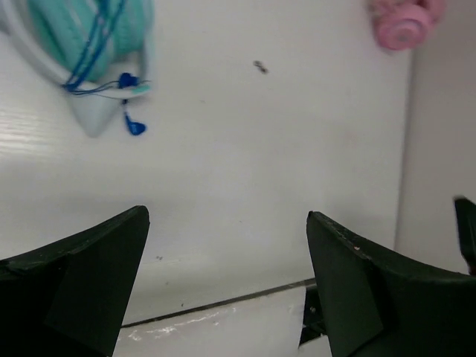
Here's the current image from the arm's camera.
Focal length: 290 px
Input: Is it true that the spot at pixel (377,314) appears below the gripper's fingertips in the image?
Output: Yes.
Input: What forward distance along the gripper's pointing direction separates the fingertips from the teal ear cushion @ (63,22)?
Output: 7.2 in or so.
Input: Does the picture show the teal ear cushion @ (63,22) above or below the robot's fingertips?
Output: In the picture, the teal ear cushion @ (63,22) is above the robot's fingertips.
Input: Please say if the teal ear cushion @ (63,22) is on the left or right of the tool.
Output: Left, that's it.
